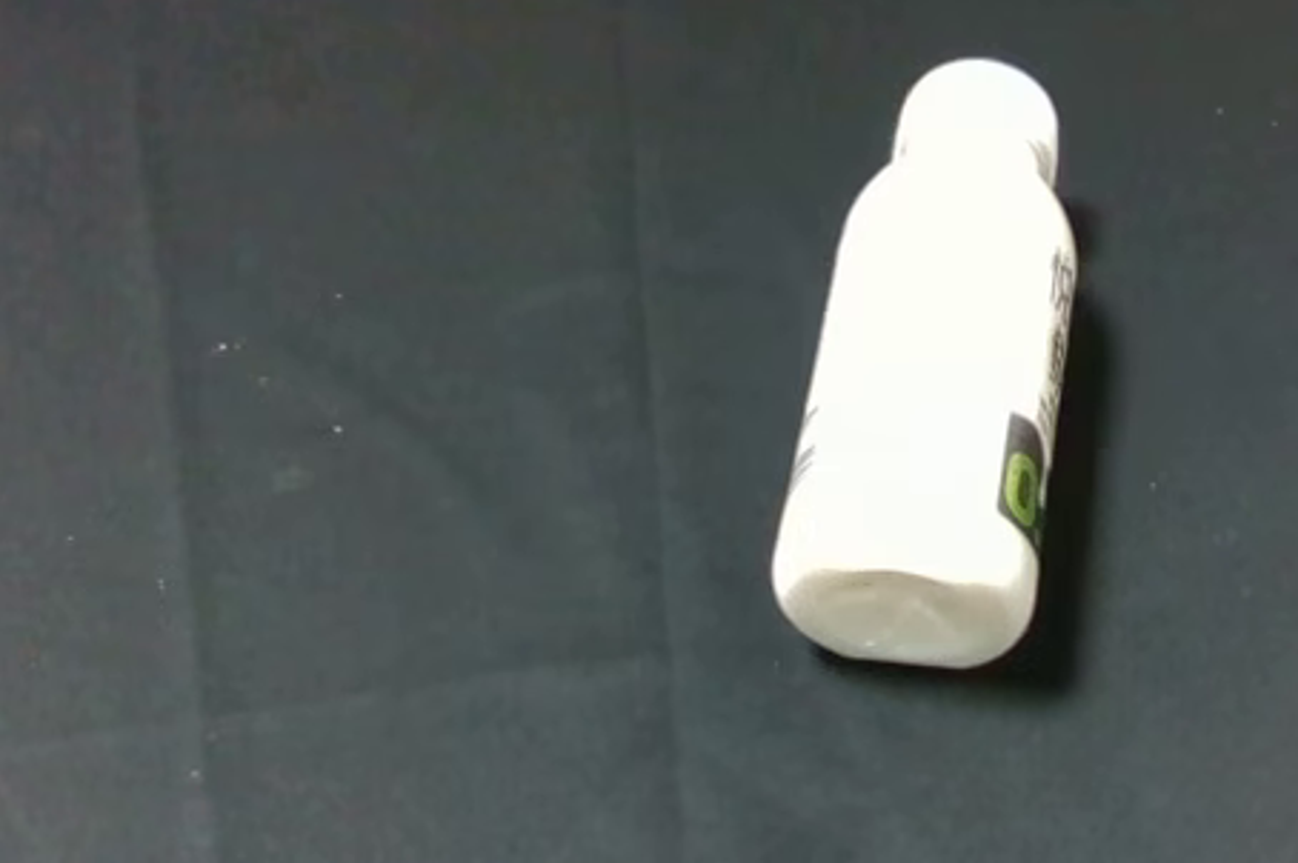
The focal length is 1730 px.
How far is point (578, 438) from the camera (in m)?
0.423
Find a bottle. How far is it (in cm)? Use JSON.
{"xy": [904, 561], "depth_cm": 35.6}
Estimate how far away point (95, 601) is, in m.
0.399
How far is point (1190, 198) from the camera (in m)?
0.464
